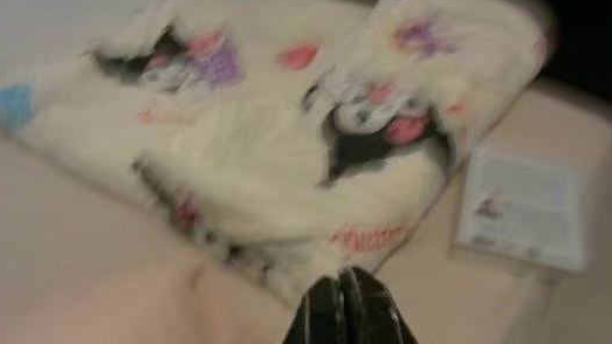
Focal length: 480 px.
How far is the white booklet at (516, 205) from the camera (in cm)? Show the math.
Physical size ≈ 16.8 cm
Edge pixels: (464, 194), (584, 221)
Size in the image = sqrt((584 - 464)^2 + (221 - 194)^2) = 123 px
Distance from the camera = focal length * physical size / size in the image = 480 * 16.8 / 123 = 65.6 cm
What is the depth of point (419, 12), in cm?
83.5
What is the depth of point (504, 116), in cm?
80.8
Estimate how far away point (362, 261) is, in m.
0.51
